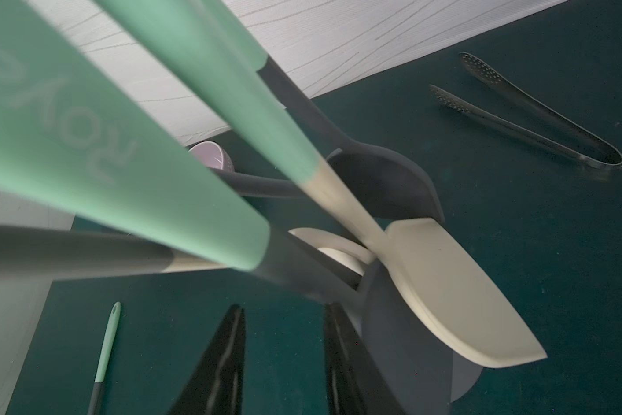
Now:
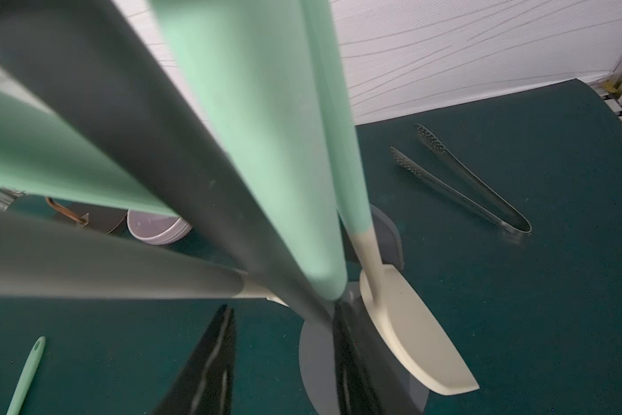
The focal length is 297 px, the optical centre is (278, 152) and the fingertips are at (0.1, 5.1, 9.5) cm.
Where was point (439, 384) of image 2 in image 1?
[485, 356]
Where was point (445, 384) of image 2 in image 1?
[494, 356]
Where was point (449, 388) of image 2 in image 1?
[500, 360]
